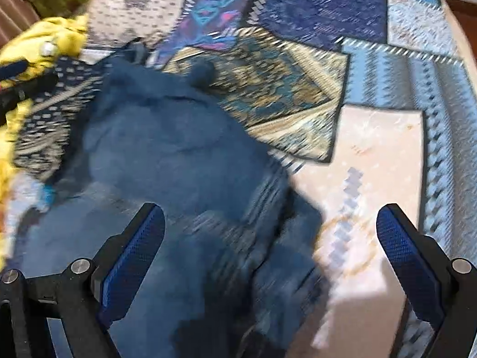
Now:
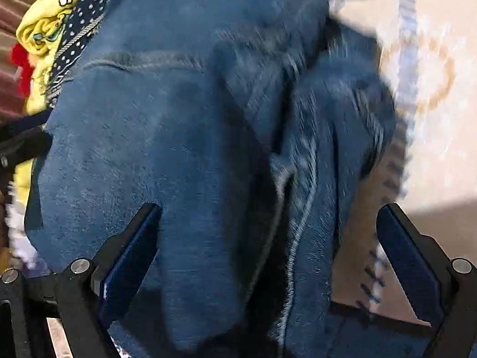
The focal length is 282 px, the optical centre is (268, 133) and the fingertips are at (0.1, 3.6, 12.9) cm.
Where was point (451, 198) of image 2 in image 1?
[356, 334]
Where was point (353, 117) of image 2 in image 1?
[295, 305]
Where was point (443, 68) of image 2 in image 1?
[368, 246]
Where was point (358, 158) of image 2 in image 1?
[295, 323]
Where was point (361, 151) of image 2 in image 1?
[297, 320]
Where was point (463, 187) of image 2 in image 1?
[366, 329]
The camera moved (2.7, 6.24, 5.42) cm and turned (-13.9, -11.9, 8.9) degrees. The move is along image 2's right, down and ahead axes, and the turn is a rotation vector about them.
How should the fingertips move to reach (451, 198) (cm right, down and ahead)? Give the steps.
Same point in image 1: (356, 334)
Lens distortion: too large to triangulate
Estimated depth ≈ 11.7 cm
Right of the camera ≈ 9.2 cm
Down from the camera ≈ 3.3 cm
From the fingertips = (right, down, depth) - fingertips = (9.2, 3.3, 11.7) - (0.1, 3.6, 12.9) = (9.1, -0.3, -1.2) cm
Between the fingers? no
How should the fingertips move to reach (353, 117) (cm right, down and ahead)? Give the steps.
Same point in image 1: (295, 305)
Lens distortion: too large to triangulate
Estimated depth ≈ 11.8 cm
Right of the camera = (x - centre x) * depth / focal length = (353 - 268) * 11.8 / 282 = 3.6 cm
Down from the camera = (y - centre y) * depth / focal length = (117 - 133) * 11.8 / 282 = -0.7 cm
From the fingertips = (right, down, depth) - fingertips = (3.6, -0.7, 11.8) - (0.1, 3.6, 12.9) = (3.5, -4.3, -1.1) cm
Between the fingers? no
